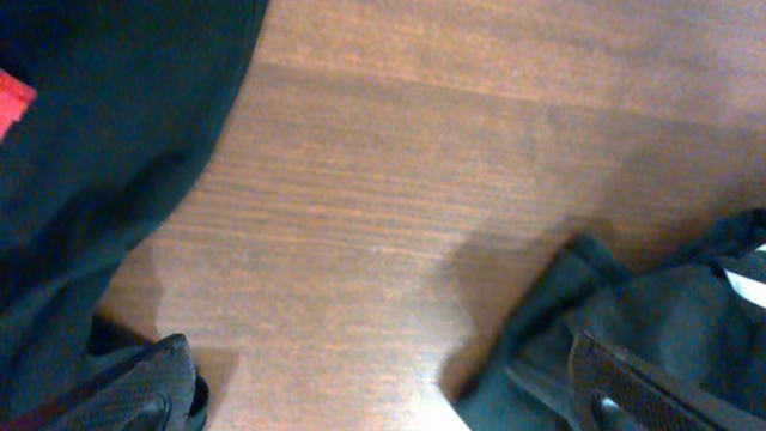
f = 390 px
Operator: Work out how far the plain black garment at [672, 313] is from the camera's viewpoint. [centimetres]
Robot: 22.2
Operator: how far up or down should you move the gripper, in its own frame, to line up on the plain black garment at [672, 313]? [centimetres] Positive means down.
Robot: 7.5
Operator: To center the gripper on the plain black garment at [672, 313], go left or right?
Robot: right
